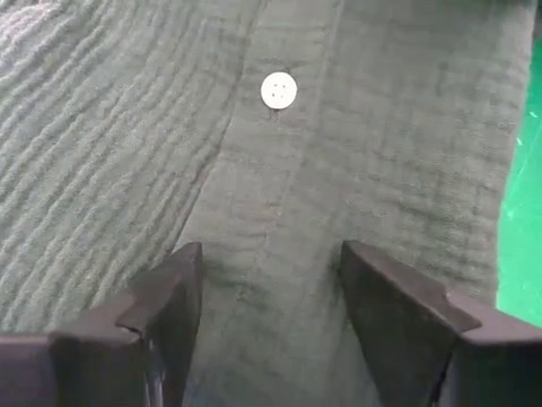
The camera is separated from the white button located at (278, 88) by 0.12 meters.
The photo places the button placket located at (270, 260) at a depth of 0.10 meters.
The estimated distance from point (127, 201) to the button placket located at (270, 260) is 0.05 meters.
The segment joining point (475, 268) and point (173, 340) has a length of 0.08 meters.
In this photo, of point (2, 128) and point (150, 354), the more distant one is point (2, 128).
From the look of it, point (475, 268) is 0.10 meters from the camera.
